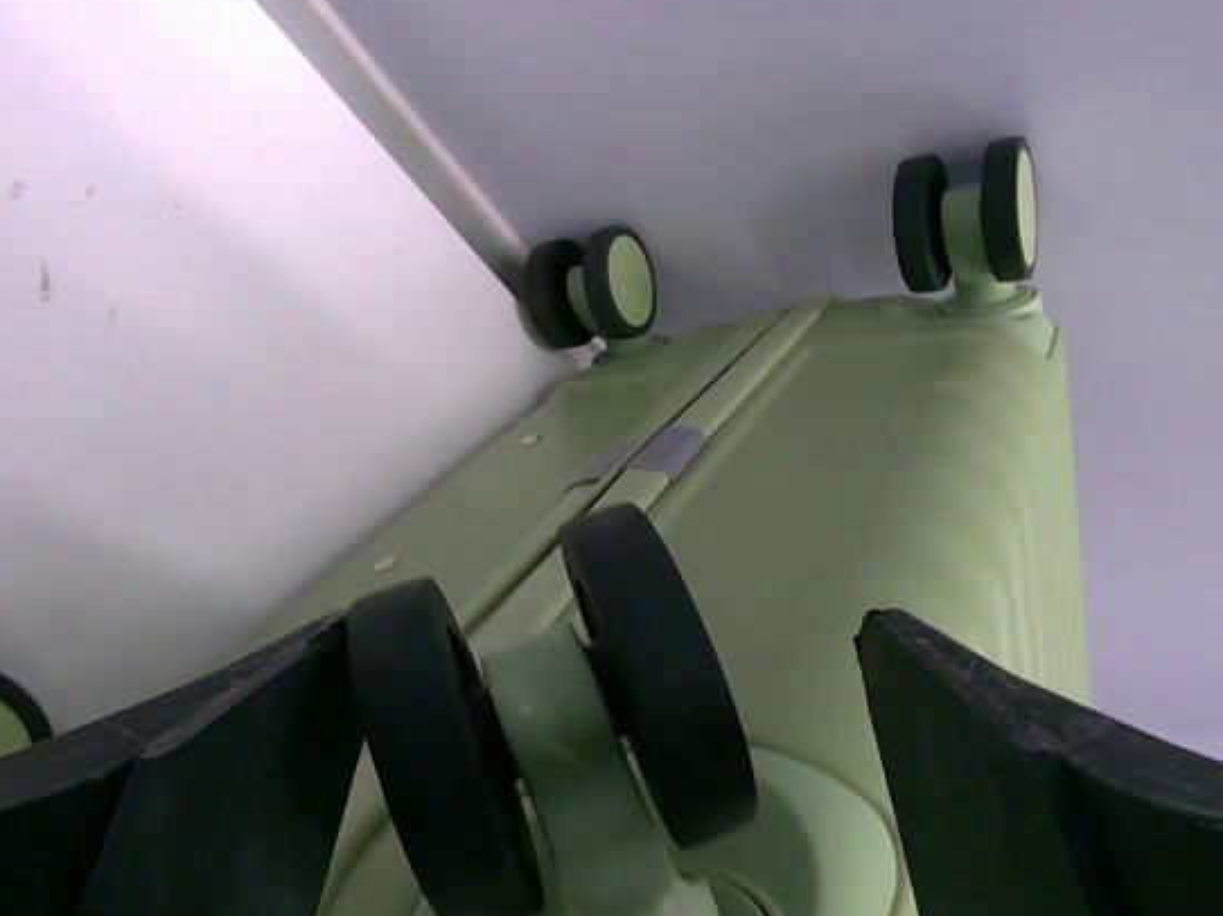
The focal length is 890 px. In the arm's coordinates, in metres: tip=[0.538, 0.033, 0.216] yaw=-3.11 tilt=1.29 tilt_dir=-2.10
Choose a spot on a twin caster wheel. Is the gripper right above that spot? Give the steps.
Twin caster wheel: at (646, 668)
Spot straight below the gripper: (8, 605)
Error right in the picture ≈ -0.027 m (measured parallel to the ground, though from here the point appears right of the landing spot)
Error up in the picture ≈ -0.006 m
Picture right, in the arm's axes = (cos(yaw), sin(yaw)) = (cos(-3.11), sin(-3.11)) = (-1.000, -0.032)
Picture up, in the arm's axes = (-sin(yaw), cos(yaw)) = (0.032, -1.000)
Move = error right * picture right + error up * picture up = -0.027 * (-1.000, -0.032) + (-0.006) * (0.032, -1.000) = (0.027, 0.007) m
Target = tip + move = (0.538, 0.033) + (0.027, 0.007) = (0.565, 0.040) m
Length of the move = sqrt(0.027^2 + 0.007^2) = 0.028 m
Lined up (within 0.02 m)? 0.028 >= 0.02, so no
